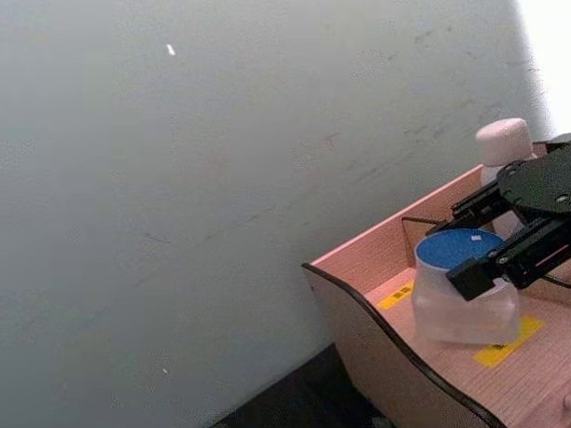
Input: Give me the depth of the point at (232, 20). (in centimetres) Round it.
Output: 34
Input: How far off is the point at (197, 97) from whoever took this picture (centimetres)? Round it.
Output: 34
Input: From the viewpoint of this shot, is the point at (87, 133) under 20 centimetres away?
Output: No
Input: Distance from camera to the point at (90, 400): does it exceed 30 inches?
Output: No
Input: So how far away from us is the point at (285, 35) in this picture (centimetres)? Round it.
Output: 35
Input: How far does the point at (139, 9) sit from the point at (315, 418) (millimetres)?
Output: 418
